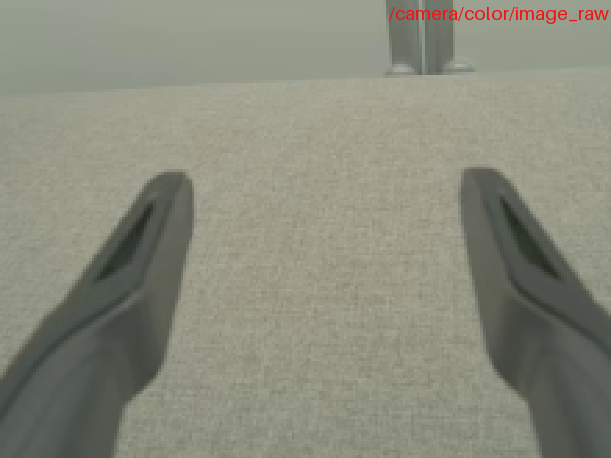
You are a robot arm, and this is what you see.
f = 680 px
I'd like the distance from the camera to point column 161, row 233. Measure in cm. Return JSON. {"value_cm": 9.4}
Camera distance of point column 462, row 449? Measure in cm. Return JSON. {"value_cm": 24.2}
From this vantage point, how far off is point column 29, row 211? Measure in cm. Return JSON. {"value_cm": 38.8}
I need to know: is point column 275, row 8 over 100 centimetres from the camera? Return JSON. {"value": false}
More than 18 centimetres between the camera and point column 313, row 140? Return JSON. {"value": true}
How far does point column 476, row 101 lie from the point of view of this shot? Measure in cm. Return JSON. {"value_cm": 42.7}
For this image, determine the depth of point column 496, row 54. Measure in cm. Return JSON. {"value_cm": 74.7}
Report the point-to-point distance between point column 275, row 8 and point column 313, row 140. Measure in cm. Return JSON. {"value_cm": 40.0}
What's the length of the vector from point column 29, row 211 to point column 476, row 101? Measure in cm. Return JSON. {"value_cm": 28.1}
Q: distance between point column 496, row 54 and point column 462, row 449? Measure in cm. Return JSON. {"value_cm": 59.7}
